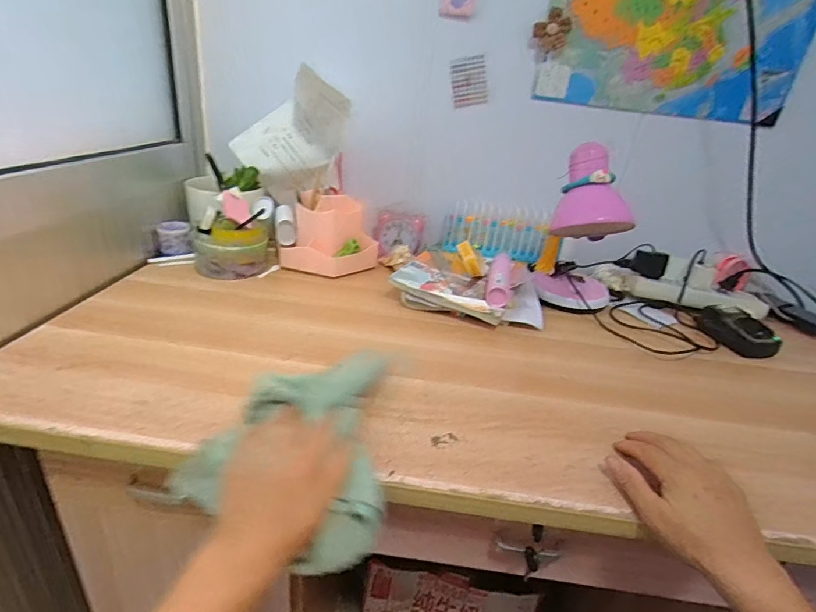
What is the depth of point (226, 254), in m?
0.714
